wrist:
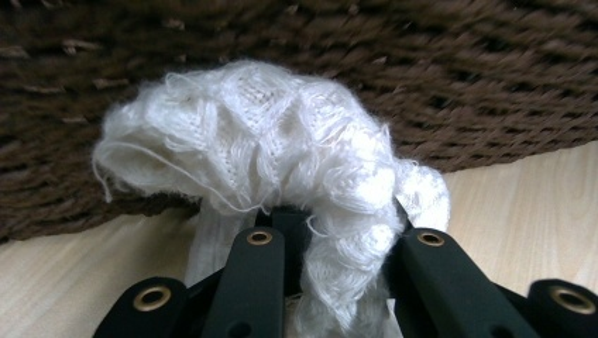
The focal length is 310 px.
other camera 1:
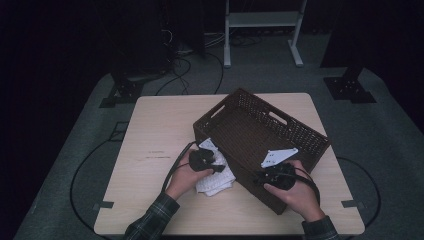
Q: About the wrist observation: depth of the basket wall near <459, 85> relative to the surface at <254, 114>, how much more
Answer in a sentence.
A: From the viewpoint, the basket wall near <459, 85> is farther than the surface at <254, 114> by approximately 0.037 m.
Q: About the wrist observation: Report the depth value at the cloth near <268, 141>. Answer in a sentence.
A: The distance between the lens and the cloth near <268, 141> is 0.068 m.
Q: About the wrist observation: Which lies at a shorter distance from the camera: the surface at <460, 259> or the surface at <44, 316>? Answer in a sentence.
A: Of the surface at <460, 259> and the surface at <44, 316>, the shallower in depth is the surface at <460, 259>.
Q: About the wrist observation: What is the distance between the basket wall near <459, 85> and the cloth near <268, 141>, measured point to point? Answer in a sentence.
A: A string stretched from the basket wall near <459, 85> to the cloth near <268, 141> would measure 0.073 m.
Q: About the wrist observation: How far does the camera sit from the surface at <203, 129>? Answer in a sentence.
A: From the lens, the surface at <203, 129> is about 0.064 m away.
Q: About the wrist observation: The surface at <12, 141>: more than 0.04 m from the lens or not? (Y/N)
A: Y
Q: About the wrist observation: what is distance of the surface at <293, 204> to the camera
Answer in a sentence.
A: Relative to the camera, the surface at <293, 204> sits at a depth of 0.078 m.
